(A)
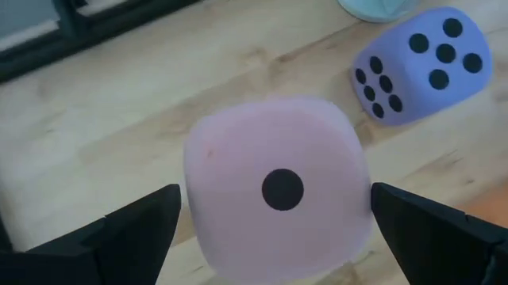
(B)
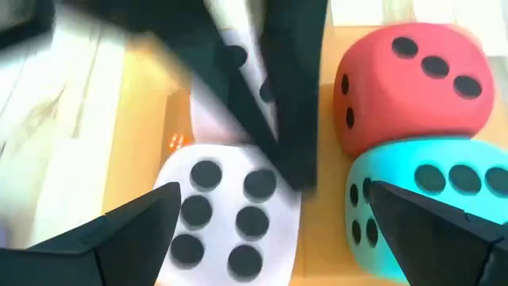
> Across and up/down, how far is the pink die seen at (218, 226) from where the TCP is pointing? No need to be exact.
Left 3 cm, down 3 cm
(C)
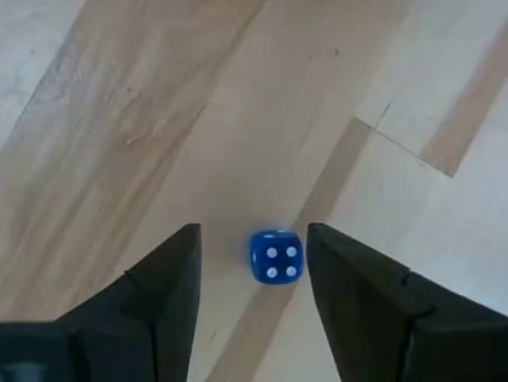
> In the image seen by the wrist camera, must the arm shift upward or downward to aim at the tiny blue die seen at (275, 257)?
Down
